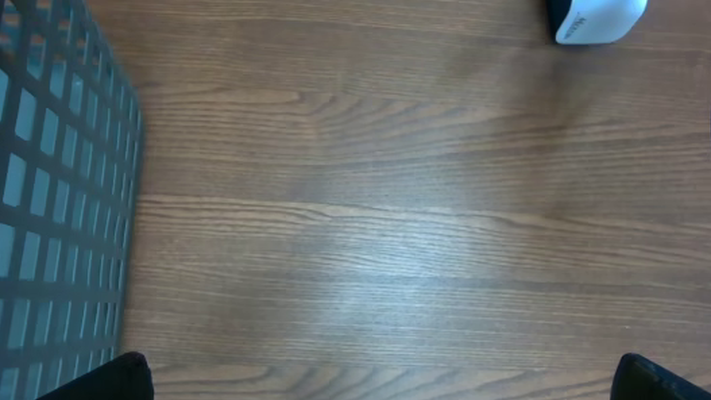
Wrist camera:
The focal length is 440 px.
The TCP, moving up or down in the tool frame to center on the grey basket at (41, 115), needs to go 1.9 cm up.
Along the gripper's pointing direction, the grey basket lies ahead of the fingertips by 17.6 cm.
The left/right displacement of the grey basket relative to the tool tip is 18.9 cm to the left.
